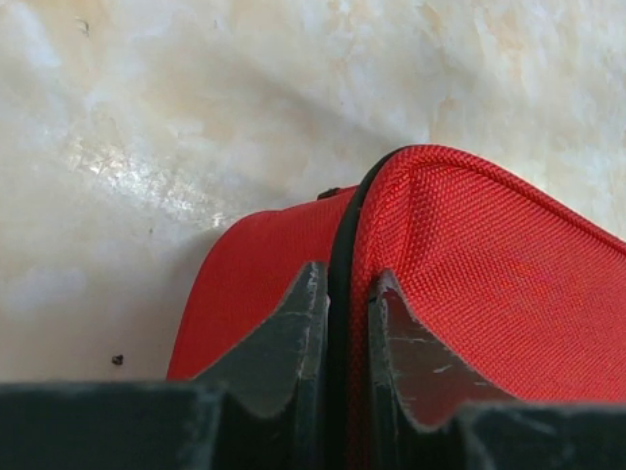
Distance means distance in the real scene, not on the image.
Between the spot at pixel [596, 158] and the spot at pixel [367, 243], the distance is 36.4 centimeters.
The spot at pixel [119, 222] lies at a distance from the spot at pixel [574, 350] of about 16.6 centimeters.
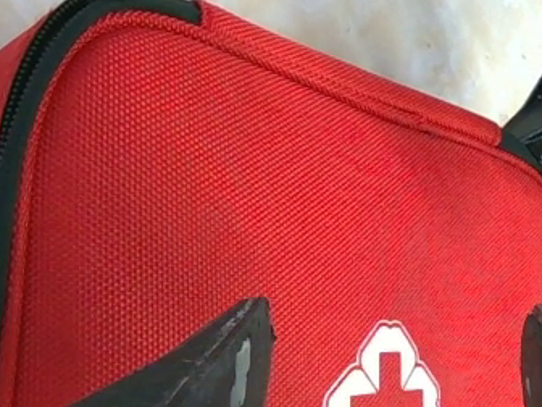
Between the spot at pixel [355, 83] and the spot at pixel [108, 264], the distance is 11.0 centimeters.
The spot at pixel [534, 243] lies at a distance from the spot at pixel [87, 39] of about 20.8 centimeters.
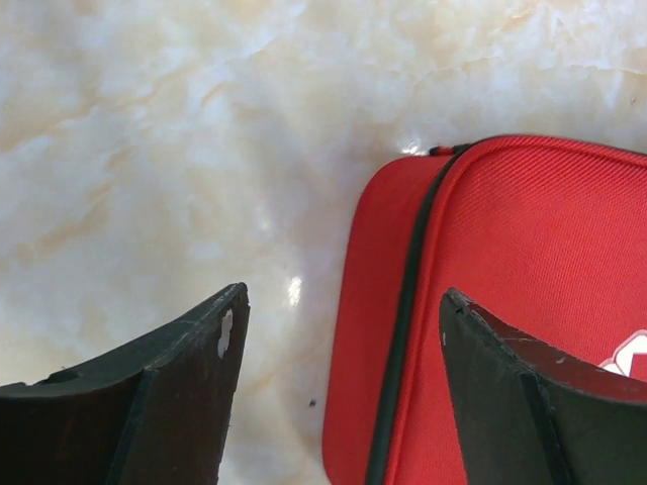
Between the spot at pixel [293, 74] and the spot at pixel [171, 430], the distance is 19.7 centimeters.
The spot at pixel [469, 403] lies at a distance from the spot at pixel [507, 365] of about 3.1 centimeters.
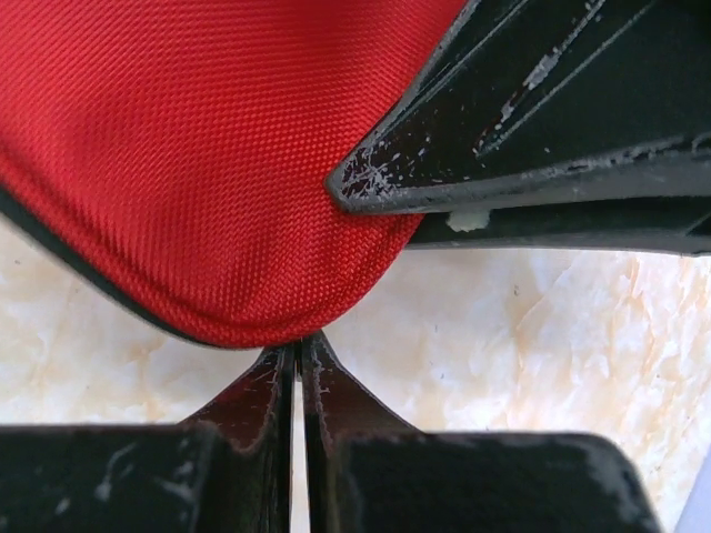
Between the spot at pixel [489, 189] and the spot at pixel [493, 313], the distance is 19.7 centimeters.
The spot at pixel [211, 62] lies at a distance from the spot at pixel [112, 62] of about 1.9 centimeters.
